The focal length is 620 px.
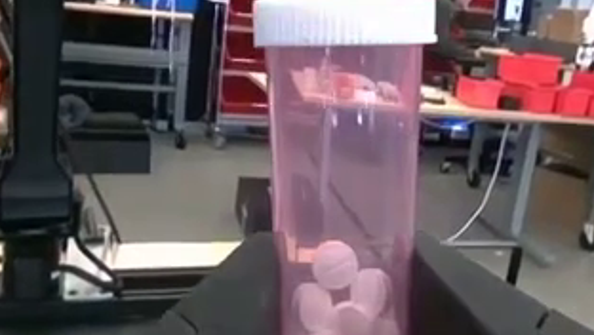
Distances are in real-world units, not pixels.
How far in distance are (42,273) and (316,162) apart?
0.59 metres

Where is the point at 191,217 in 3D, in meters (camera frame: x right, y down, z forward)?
(-0.555, 0.261, 3.203)

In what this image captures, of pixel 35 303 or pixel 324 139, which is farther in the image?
pixel 35 303

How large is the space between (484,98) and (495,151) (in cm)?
145.9

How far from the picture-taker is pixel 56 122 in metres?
0.55

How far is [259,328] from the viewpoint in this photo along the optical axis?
7.5 centimetres

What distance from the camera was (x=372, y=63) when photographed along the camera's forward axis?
8.5 cm

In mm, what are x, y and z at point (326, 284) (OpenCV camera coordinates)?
(4, 17, 93)

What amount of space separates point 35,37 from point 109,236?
13.64 inches

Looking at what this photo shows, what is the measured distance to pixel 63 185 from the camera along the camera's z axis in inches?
22.72

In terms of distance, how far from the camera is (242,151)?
4.57m

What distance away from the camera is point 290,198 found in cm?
9.2

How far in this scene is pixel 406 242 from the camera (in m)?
0.10

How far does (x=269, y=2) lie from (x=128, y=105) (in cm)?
440.4

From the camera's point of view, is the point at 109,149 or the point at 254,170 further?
the point at 254,170

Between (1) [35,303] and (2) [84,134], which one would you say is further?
(2) [84,134]

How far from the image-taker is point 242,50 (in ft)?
15.15

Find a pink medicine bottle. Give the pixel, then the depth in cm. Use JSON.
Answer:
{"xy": [343, 206], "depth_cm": 9.0}
